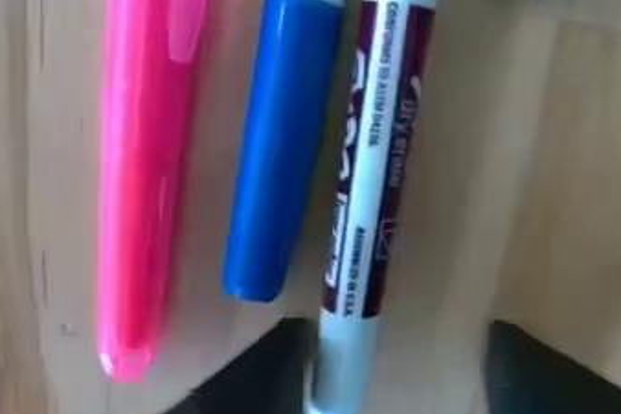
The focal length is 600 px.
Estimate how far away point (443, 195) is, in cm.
9.4
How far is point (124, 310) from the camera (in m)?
0.088
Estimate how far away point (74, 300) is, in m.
0.098
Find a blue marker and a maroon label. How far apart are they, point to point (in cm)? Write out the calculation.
Blue marker: at (278, 131), depth ≈ 8.3 cm
Maroon label: at (375, 151), depth ≈ 8.3 cm
Difference across the image ≈ 1.4 cm
Depth difference = 8.3 - 8.3 = 0.0 cm
Total distance = √(difference across the image² + depth difference²) = √(1.4² + 0.0²) = 1.4 cm
